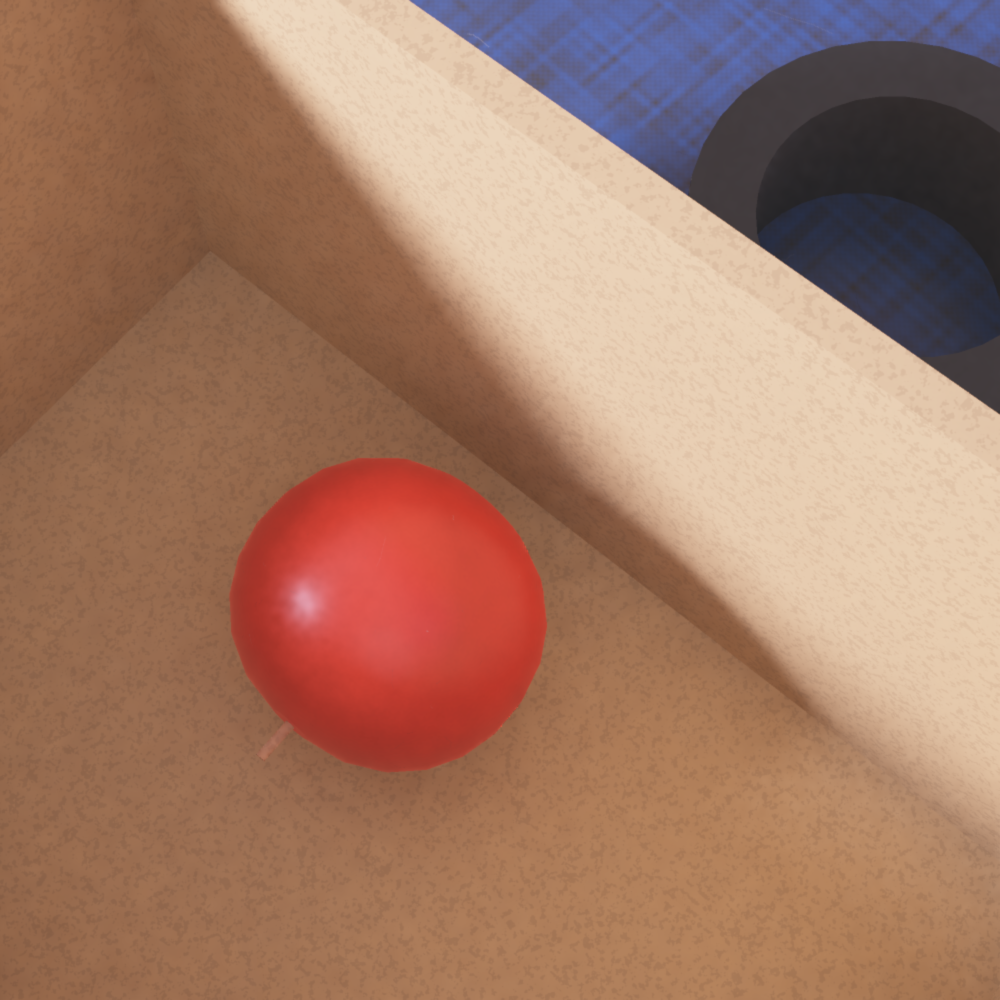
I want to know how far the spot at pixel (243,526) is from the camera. Estimated at 444 mm.
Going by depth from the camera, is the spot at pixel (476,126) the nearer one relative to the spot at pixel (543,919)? yep
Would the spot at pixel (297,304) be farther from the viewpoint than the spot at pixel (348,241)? yep
